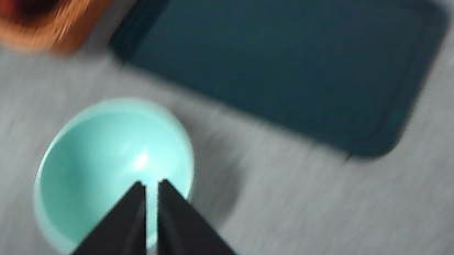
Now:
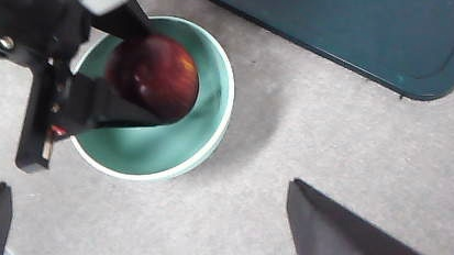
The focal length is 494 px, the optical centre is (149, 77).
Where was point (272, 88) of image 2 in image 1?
[232, 158]
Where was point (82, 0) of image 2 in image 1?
moved
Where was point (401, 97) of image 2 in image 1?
[348, 158]
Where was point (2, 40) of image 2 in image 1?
moved
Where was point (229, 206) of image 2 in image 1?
out of view
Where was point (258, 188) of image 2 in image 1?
out of view
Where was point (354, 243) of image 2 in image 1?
on the gripper
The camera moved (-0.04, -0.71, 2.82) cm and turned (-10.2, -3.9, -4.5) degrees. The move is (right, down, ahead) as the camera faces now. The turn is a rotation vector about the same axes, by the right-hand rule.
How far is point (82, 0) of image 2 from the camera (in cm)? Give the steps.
Match in image 1: it moved, so can't triangulate
Estimated depth ≈ 20.2 cm
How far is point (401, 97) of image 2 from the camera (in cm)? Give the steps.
Match in image 1: (348, 158)
Lens distortion: small
Without the rotation = (348, 158) rotated by (10.2, 3.9, 4.5) degrees = (381, 87)
Disparity in x = 381 − 401 = -20 px
Pixels from centre = 381 − 149 = 232 px
Depth = (focal length × move right − pixels from centre × move ahead) / disparity = (494 × (-0.04) − 232 × 2.82) / (-20) = (-19.76 − 654.24) / (-20) = -674 / (-20) = 33.7 cm
